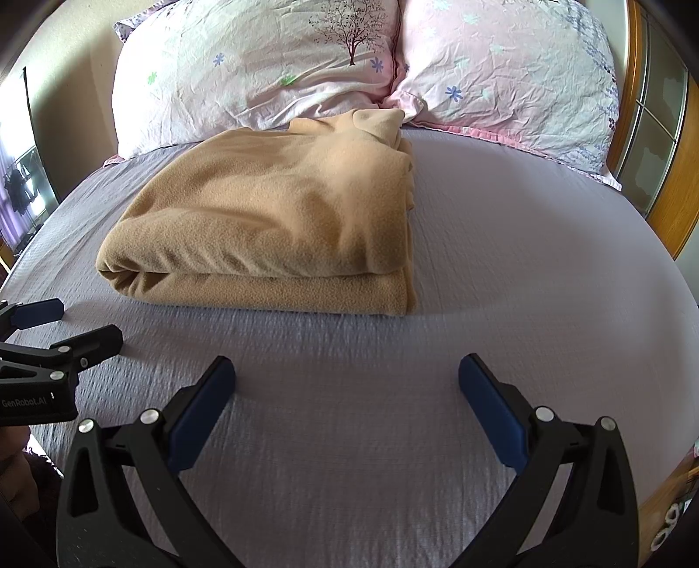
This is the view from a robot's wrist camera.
Q1. How far does the bed near (546, 271) lie from the point of view of this shot? (Unit: millimeters)
A1. around 153 mm

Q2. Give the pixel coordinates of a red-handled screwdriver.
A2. can't see any red-handled screwdriver

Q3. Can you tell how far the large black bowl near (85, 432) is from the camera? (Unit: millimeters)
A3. large black bowl not visible

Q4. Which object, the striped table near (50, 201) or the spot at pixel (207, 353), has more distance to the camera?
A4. can't see any striped table

Q5. For the log: distance between the spot at pixel (430, 387) and the spot at pixel (434, 401)? (Unit: millimeters)
A5. around 7 mm

